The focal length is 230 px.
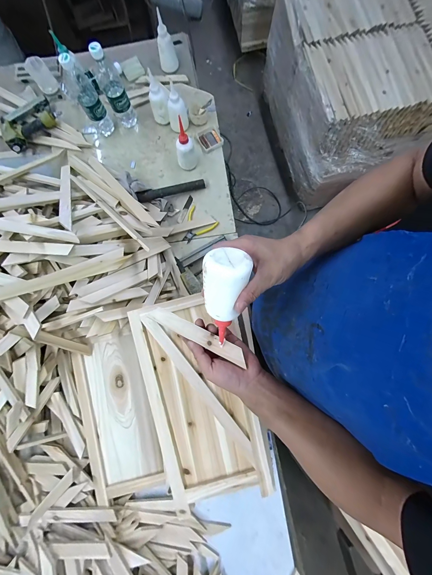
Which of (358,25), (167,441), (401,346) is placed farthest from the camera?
(358,25)

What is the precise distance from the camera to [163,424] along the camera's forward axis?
53.4cm

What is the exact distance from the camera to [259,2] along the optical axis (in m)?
1.377

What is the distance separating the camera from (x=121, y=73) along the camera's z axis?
2.816 feet

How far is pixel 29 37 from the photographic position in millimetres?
1329

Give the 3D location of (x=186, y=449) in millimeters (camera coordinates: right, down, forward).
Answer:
(-65, 361, 520)

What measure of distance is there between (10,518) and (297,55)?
6.211 ft

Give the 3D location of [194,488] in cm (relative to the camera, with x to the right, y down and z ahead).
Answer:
(-4.5, 43.1, 50.0)

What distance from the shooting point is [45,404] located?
0.659m

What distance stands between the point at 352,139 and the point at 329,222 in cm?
99.4

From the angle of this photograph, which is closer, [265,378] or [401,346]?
[401,346]

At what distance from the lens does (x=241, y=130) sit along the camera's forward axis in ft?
5.265

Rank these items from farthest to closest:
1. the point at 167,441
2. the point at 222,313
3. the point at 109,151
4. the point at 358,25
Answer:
the point at 358,25, the point at 109,151, the point at 167,441, the point at 222,313

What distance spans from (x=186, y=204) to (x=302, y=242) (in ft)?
1.748

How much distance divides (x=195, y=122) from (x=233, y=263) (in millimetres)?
751

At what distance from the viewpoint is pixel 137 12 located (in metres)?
1.277

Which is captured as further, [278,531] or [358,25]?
[358,25]

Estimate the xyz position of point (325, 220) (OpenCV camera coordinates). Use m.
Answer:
(0.158, -0.097, 0.336)

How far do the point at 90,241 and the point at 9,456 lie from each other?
60.6cm

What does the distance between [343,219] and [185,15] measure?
2293 millimetres

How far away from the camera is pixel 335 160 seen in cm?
109.9

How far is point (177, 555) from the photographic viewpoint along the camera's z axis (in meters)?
0.599

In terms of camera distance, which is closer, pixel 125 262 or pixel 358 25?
pixel 125 262
